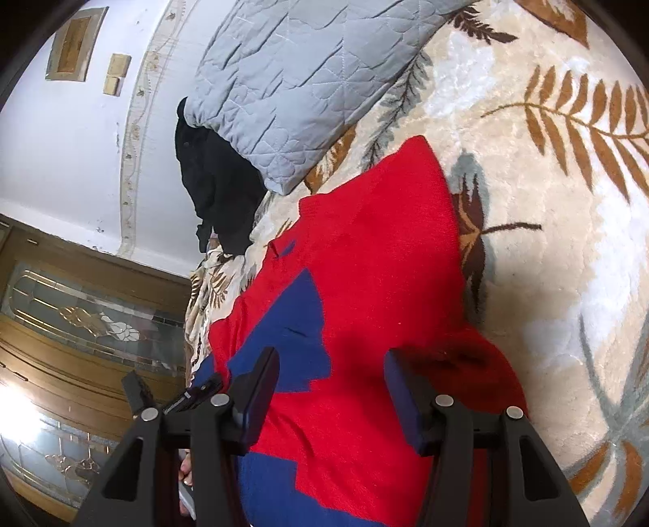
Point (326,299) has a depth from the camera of 8.9 in.
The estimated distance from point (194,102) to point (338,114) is 12.2 in.
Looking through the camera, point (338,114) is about 10.6 in away.
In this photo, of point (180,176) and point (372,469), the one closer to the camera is point (372,469).
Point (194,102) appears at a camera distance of 13.1 in.
